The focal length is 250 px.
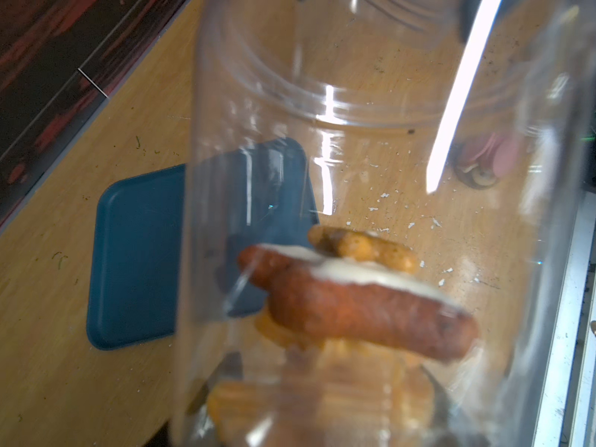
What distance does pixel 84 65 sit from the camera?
456 mm

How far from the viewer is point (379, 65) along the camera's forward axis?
370 millimetres

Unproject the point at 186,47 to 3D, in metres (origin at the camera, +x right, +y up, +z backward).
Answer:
(-0.210, 0.313, -0.492)

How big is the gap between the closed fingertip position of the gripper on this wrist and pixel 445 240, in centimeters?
26.6

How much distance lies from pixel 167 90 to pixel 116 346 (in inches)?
15.32

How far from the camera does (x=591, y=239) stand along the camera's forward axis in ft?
0.91

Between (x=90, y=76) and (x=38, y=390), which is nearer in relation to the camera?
(x=38, y=390)

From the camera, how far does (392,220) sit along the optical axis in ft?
1.01

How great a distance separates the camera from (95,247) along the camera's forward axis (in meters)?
0.37

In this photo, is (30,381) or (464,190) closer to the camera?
(464,190)

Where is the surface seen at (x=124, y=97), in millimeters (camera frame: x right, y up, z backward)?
(-309, 211, -471)

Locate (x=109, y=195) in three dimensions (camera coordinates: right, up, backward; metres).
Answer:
(-0.285, 0.040, -0.398)

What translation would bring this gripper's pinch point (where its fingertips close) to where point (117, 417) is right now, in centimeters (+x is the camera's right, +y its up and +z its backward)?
(-21.3, -15.8, -20.5)

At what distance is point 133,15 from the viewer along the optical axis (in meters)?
0.49

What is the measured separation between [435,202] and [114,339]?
0.43 metres

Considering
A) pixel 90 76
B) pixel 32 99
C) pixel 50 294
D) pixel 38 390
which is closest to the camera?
pixel 38 390

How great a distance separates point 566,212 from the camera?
0.29 m

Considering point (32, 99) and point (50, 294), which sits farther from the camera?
point (32, 99)

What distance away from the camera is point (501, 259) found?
28.6 cm

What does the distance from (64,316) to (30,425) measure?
11.4 cm

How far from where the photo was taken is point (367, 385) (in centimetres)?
6.8

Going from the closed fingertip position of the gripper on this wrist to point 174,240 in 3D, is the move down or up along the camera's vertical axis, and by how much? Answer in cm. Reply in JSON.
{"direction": "up", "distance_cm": 2.9}

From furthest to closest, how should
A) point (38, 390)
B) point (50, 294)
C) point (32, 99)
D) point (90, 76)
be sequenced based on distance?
1. point (90, 76)
2. point (32, 99)
3. point (50, 294)
4. point (38, 390)

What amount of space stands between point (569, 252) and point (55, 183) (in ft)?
2.41

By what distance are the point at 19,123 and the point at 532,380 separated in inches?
29.72

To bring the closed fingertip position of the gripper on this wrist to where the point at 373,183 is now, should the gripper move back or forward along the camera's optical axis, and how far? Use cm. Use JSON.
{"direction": "forward", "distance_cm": 23.1}

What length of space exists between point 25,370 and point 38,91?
380 mm
